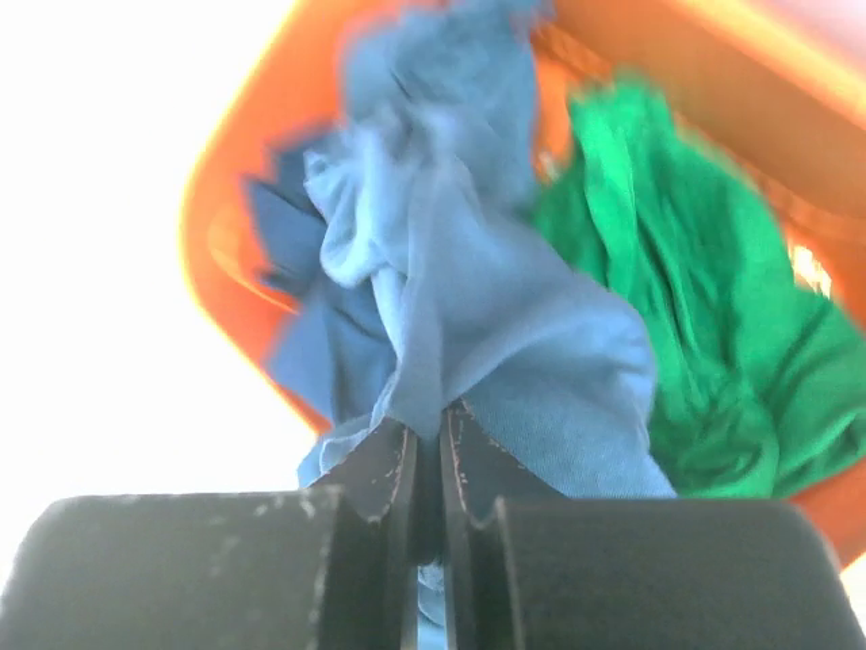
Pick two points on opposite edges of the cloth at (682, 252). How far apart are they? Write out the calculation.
Actual size ≈ 22.9 cm
Endpoints: (599, 92), (805, 486)
Size in pixels = √((805 - 599)² + (486 - 92)²) = 445 px
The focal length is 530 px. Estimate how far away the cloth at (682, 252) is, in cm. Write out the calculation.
Depth = focal length × actual size / size in pixels = 530 × 22.9 / 445 = 27.3 cm
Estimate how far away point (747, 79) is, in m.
0.244
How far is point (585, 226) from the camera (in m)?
0.332
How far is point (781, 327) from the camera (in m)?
0.300
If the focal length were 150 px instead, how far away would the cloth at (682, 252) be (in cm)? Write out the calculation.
Depth = focal length × actual size / size in pixels = 150 × 22.9 / 445 = 7.7 cm
